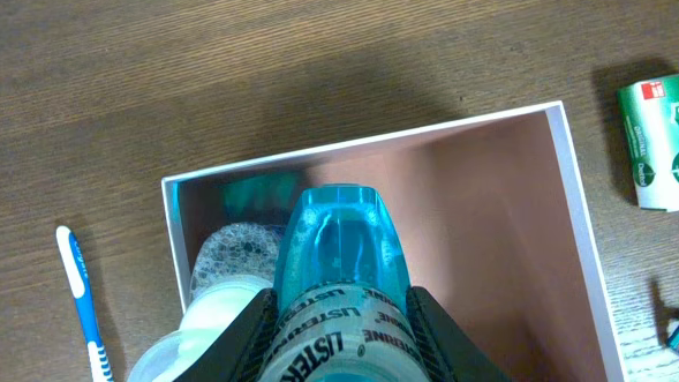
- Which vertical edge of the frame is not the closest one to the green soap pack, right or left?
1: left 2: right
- 1
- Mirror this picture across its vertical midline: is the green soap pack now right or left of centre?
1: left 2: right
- 1
